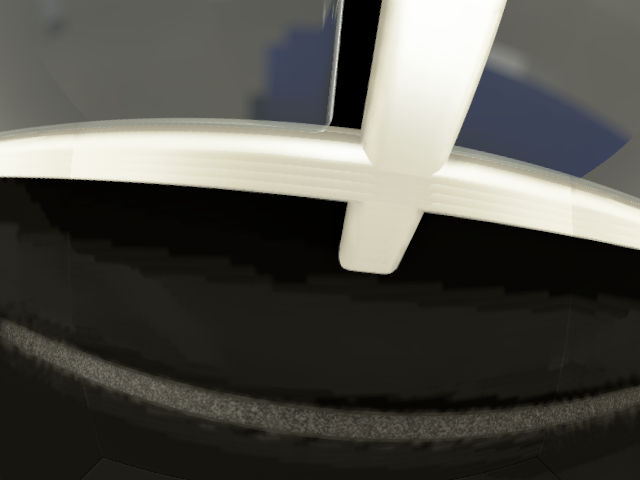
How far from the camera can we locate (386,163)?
7.9cm

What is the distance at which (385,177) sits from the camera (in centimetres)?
8.3

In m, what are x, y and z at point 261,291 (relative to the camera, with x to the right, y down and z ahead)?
(-0.032, 0.029, 0.175)

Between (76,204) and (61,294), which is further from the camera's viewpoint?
(61,294)

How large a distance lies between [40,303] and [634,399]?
5.439 ft

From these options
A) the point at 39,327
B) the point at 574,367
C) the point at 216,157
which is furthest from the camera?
the point at 39,327

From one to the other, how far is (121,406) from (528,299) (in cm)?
22.4

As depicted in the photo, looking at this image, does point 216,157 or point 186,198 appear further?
point 186,198

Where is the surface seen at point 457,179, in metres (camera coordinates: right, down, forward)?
(0.037, -0.016, 0.080)

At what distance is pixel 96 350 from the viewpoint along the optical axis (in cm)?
58.8

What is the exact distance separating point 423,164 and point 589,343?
0.30 meters

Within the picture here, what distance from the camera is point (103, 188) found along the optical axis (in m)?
0.11

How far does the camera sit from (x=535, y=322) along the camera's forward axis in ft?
0.60

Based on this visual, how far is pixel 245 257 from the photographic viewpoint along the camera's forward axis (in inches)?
5.73

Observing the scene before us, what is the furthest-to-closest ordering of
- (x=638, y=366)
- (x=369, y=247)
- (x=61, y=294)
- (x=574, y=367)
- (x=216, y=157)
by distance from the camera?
(x=638, y=366)
(x=574, y=367)
(x=61, y=294)
(x=369, y=247)
(x=216, y=157)

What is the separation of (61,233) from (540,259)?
258mm

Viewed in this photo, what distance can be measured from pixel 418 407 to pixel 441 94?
695mm

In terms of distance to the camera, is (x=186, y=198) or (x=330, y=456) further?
(x=186, y=198)

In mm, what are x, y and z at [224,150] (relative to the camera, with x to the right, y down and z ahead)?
(-26, -24, 81)

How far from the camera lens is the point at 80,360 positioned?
0.70 m

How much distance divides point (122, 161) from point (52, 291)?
29.7cm

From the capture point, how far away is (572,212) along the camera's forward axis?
0.08 m

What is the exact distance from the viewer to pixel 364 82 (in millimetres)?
71
